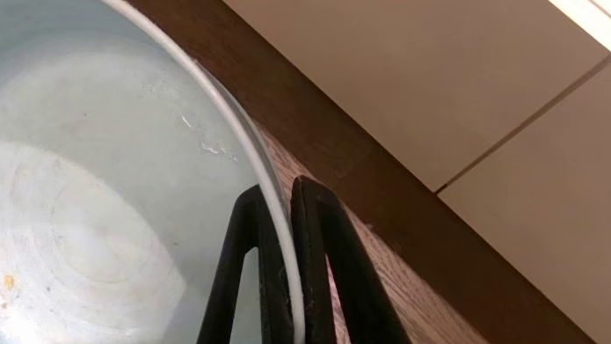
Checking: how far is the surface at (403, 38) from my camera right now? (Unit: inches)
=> About 20 in from the camera.
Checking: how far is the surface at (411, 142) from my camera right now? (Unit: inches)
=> About 24 in from the camera.
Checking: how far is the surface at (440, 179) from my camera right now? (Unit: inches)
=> About 24 in from the camera.
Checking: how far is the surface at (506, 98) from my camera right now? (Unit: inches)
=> About 18 in from the camera.
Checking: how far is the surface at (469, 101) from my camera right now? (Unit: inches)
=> About 19 in from the camera.
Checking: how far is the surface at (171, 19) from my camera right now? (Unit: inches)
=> About 32 in from the camera.
